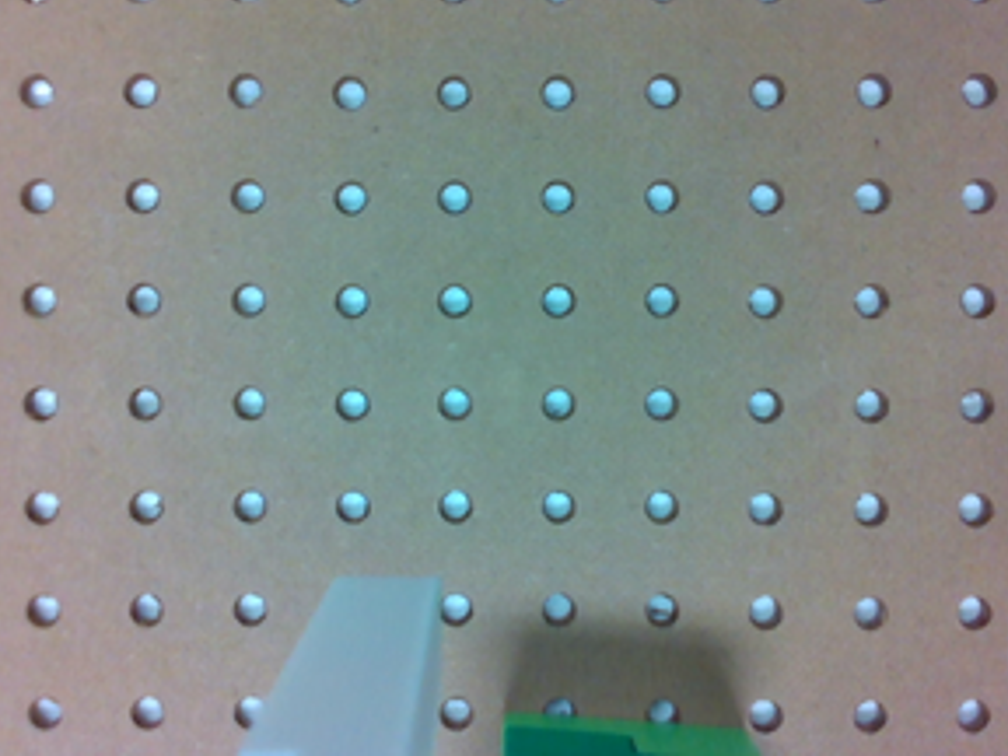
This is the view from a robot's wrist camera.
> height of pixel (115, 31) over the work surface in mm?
0 millimeters.
